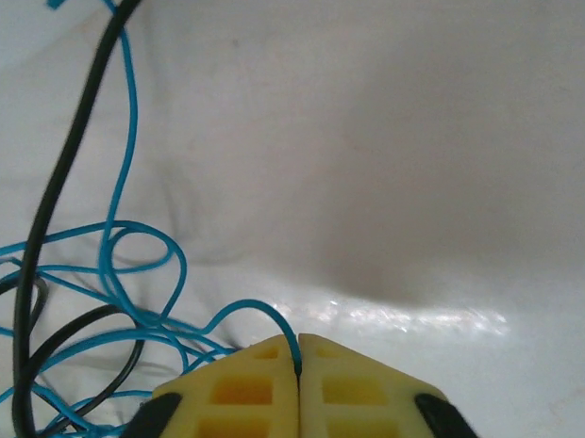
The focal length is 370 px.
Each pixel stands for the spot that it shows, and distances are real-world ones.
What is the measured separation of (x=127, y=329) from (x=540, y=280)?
0.438ft

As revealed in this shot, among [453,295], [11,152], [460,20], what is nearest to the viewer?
[460,20]

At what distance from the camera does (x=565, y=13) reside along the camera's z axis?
0.234 ft

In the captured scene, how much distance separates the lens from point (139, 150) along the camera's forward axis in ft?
0.36

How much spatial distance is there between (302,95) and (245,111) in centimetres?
1.6

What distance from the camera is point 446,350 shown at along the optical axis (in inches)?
4.05

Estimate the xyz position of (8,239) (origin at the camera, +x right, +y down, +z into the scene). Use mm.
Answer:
(-109, 8, 141)

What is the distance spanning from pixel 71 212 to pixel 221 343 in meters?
0.07

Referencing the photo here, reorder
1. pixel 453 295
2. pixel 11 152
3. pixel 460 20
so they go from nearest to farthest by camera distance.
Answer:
pixel 460 20, pixel 453 295, pixel 11 152

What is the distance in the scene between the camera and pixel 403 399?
0.06 m

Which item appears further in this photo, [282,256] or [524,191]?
[282,256]

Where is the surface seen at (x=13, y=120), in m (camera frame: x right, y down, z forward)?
(-0.091, -0.033, 0.121)

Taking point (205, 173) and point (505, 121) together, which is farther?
point (205, 173)

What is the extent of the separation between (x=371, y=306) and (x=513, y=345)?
38mm

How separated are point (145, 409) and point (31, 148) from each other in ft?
0.34

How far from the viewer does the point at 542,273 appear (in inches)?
3.48

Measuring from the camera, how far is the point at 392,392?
0.212ft

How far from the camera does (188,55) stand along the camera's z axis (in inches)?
3.78

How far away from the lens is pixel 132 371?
146mm

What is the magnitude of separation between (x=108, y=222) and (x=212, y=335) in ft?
0.17

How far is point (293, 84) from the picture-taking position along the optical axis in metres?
0.09

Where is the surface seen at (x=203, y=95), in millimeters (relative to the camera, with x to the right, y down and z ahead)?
(-24, -33, 99)
